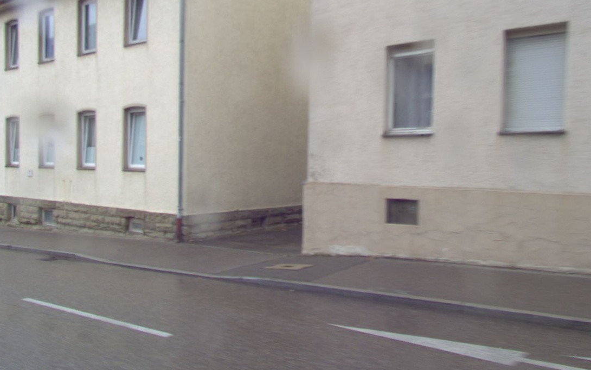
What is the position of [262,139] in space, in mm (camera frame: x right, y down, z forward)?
(-903, -1182, 14581)

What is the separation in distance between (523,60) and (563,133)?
1.24 metres

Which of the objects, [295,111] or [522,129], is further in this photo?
[295,111]

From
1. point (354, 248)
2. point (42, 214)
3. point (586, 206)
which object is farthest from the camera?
point (42, 214)

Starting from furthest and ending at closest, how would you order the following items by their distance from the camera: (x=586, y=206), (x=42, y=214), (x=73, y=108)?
1. (x=42, y=214)
2. (x=73, y=108)
3. (x=586, y=206)

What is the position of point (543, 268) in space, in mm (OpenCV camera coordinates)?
(3531, 1165, 8031)

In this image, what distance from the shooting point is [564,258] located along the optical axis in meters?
7.91

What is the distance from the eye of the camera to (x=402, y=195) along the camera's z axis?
365 inches

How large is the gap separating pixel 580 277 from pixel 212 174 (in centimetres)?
810

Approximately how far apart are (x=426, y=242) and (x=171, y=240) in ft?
20.6

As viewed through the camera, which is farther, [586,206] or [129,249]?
[129,249]

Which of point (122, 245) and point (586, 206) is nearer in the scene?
point (586, 206)

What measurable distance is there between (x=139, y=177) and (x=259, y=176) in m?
3.19

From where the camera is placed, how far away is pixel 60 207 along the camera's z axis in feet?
50.1

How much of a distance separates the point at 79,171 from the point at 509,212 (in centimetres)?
1133

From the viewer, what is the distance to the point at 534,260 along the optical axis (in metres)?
8.09

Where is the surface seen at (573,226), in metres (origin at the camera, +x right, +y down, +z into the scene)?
(3.84, 0.55, 7.80)

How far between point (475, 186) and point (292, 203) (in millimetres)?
7839

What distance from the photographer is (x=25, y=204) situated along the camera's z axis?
1642 cm

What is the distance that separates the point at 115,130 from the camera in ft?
45.4

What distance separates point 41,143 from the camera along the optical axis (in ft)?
52.9

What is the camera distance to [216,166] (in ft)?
43.0

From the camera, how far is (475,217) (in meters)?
8.57
